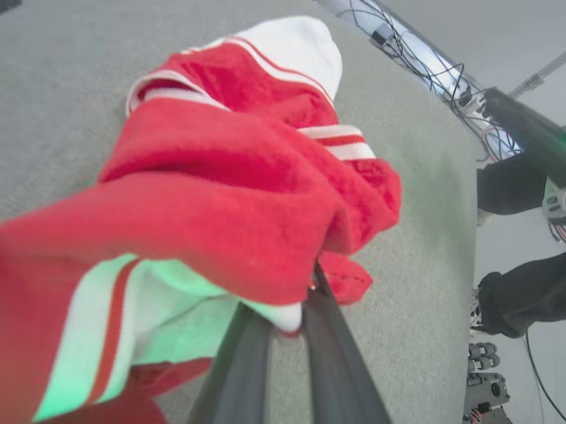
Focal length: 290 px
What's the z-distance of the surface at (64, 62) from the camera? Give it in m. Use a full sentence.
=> In this image, the depth of the surface at (64, 62) is roughly 0.210 meters.
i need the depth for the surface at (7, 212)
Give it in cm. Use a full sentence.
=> From where the picture was taken, the surface at (7, 212) is about 15.7 centimeters away.
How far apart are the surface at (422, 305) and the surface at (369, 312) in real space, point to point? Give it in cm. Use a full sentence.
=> The distance from the surface at (422, 305) to the surface at (369, 312) is 6.4 centimeters.
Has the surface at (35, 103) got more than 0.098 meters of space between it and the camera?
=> Yes.
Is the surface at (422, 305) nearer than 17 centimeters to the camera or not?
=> No.
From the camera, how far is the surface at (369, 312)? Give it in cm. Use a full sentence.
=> The depth of the surface at (369, 312) is 21.9 centimeters.
